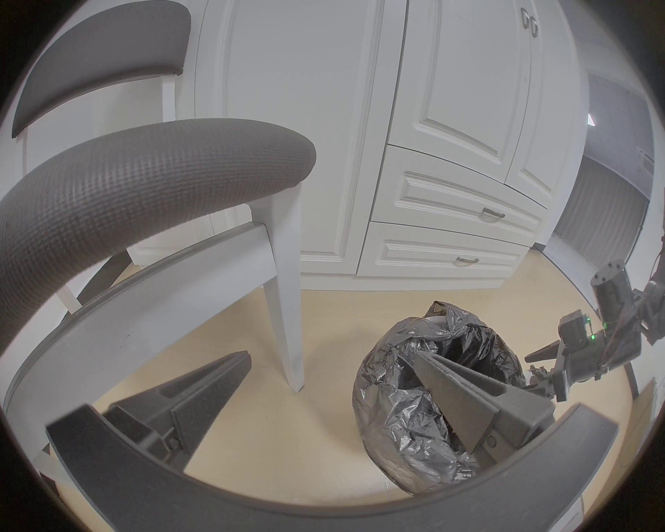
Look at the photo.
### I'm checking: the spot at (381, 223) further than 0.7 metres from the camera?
No.

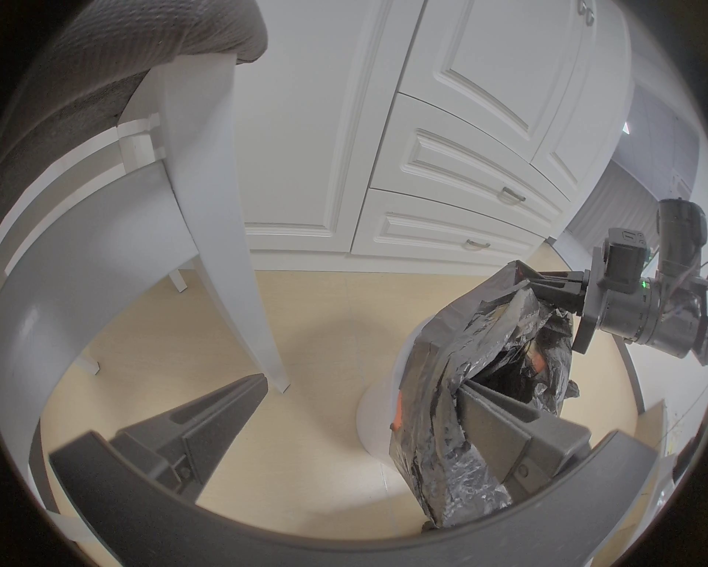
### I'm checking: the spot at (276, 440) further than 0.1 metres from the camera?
Yes.

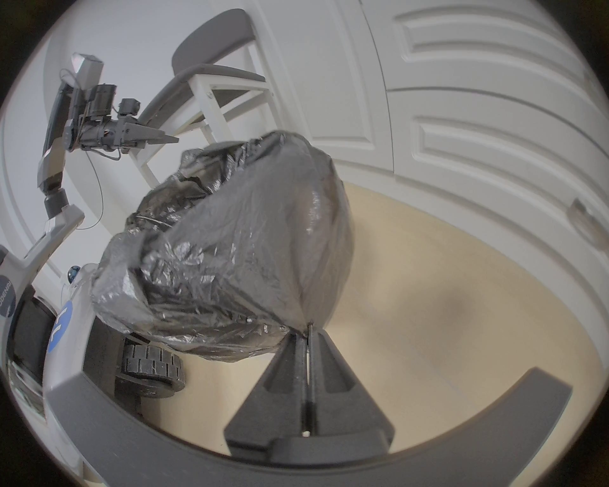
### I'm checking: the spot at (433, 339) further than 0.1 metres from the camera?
Yes.

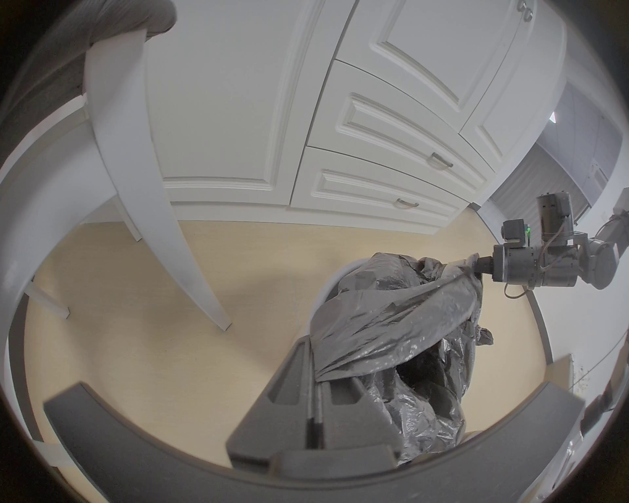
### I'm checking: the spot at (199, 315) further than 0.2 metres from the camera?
Yes.

